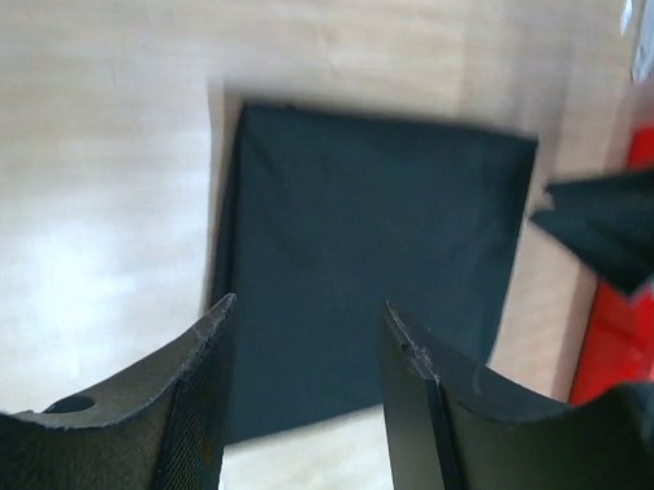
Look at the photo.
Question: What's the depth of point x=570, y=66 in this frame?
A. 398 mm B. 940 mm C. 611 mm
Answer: A

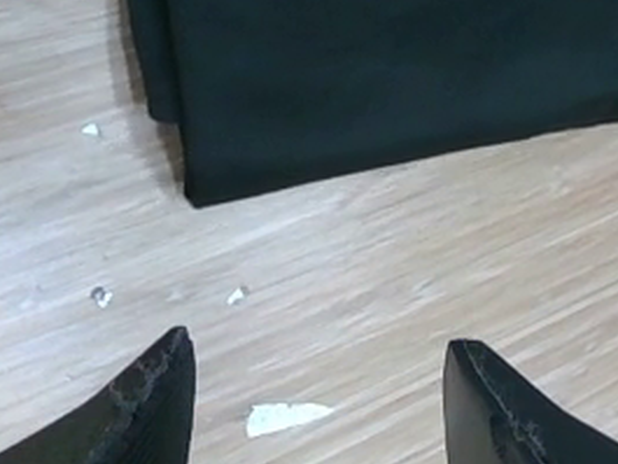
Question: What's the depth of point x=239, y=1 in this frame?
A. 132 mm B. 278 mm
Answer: B

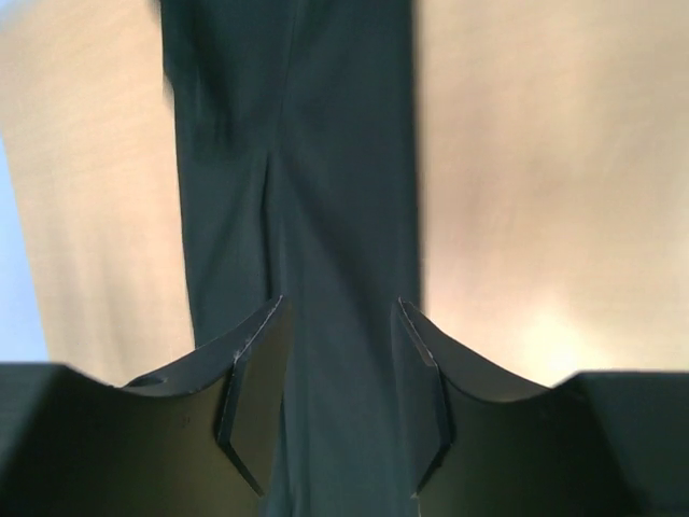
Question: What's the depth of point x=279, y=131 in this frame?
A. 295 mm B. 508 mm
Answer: A

